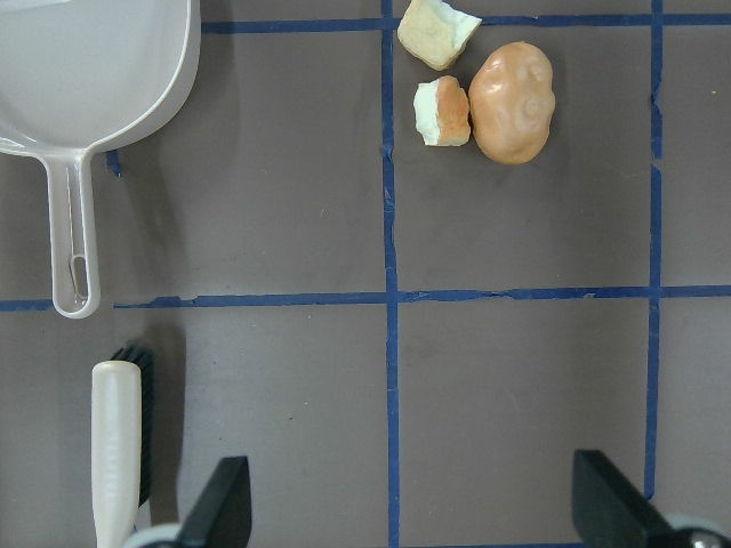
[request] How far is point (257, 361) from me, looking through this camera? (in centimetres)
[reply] Maybe 48 centimetres.
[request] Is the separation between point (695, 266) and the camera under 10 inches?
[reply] No
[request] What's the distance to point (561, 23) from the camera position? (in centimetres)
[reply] Its depth is about 46 centimetres.
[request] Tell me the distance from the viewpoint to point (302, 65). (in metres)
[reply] It's 0.46 metres away.
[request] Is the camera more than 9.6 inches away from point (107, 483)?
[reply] Yes
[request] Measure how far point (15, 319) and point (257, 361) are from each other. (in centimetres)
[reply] Roughly 22 centimetres.
